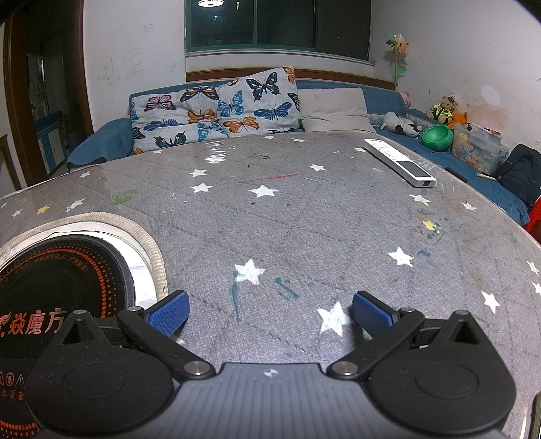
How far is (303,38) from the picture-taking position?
206.2cm

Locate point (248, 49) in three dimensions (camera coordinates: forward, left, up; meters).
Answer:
(1.922, 0.219, 1.769)

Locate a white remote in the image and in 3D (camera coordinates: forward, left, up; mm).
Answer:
(399, 162), at (335, -195, 109)

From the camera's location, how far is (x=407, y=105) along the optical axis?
194.7 cm

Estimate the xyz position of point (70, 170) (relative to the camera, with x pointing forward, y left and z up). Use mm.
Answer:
(874, 943, 304)

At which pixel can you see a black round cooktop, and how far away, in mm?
(57, 287), 157 mm

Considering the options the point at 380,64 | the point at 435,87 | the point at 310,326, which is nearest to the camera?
the point at 310,326

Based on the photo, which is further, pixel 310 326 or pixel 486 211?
pixel 486 211

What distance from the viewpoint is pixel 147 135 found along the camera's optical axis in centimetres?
132.1

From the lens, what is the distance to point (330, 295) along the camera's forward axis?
6.38 inches

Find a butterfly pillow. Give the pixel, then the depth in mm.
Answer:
(216, 108), 1472 mm

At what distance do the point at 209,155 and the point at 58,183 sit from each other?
0.29 meters

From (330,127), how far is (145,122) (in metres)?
1.25

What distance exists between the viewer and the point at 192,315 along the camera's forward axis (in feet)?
0.48

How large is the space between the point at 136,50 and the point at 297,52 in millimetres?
1553

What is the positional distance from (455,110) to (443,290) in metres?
2.21

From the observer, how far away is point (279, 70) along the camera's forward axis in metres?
1.47

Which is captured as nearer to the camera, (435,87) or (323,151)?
(323,151)

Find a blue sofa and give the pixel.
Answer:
[101, 138]

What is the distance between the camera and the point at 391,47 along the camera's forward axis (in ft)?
6.15

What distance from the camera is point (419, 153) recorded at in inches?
55.18
